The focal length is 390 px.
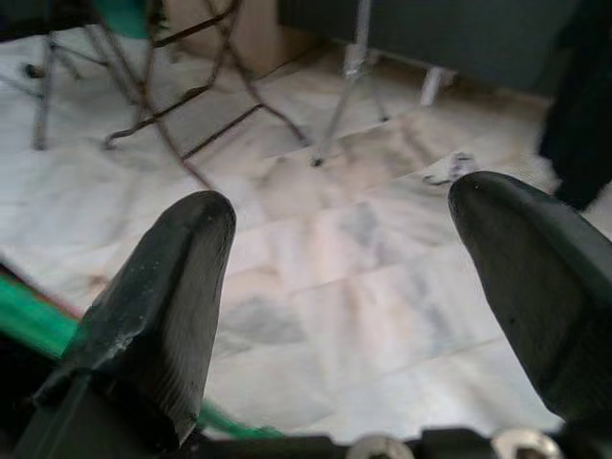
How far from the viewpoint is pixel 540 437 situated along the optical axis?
61mm

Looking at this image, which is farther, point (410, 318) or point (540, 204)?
point (410, 318)

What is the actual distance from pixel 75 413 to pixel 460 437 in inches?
2.36

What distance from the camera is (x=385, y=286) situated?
40.25 inches

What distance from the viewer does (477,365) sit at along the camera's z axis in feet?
2.882

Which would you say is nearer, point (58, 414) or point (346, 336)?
point (58, 414)

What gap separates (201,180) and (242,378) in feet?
1.961

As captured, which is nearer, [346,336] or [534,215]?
[534,215]

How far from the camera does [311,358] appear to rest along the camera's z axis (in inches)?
35.04

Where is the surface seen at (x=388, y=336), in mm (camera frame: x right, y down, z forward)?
(201, 263, 927)

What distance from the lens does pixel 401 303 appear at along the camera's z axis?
987 millimetres

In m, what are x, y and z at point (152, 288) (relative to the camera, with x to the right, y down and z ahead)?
(-0.025, 0.010, 0.062)

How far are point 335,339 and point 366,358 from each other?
84 mm

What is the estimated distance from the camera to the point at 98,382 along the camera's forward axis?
6.3 centimetres

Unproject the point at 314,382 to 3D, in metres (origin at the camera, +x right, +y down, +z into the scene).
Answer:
(0.019, 0.345, 0.855)

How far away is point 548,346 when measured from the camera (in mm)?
69

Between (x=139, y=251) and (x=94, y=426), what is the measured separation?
30mm

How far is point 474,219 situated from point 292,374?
846 millimetres

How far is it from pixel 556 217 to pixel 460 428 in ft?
0.135

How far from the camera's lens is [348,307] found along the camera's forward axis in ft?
3.207

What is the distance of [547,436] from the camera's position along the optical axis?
0.061 metres
